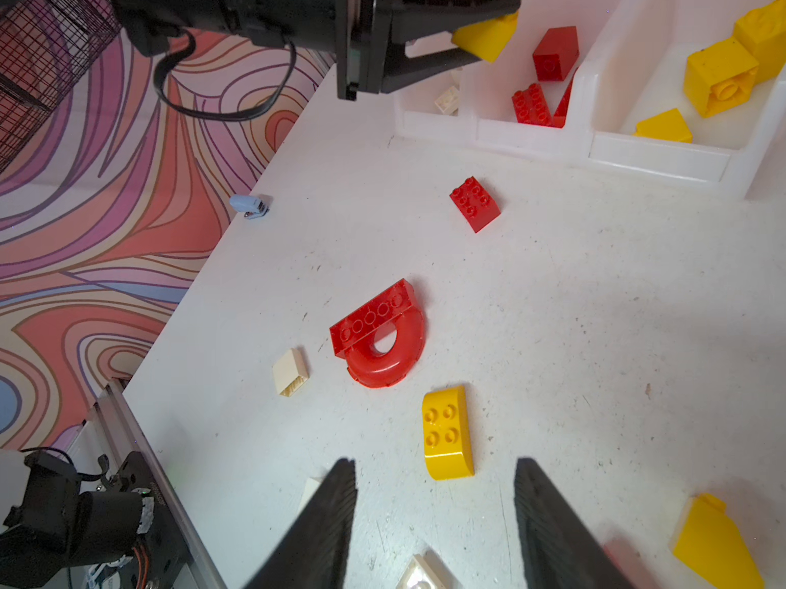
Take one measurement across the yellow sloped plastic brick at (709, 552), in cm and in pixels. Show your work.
True span ≈ 2.8 cm
Edge pixels: (686, 564), (741, 537)
Span in pixels = √((741 - 686)² + (564 - 537)²) = 61 px
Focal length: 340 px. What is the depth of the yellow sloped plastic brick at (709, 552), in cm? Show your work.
Distance from the camera = focal length × true span / span in pixels = 340 × 2.8 / 61 = 15.6 cm
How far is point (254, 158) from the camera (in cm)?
71.2
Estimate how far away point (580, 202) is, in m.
0.316
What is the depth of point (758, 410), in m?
0.201
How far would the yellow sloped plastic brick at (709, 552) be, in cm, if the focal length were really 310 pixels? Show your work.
Distance from the camera = focal length × true span / span in pixels = 310 × 2.8 / 61 = 14.2 cm
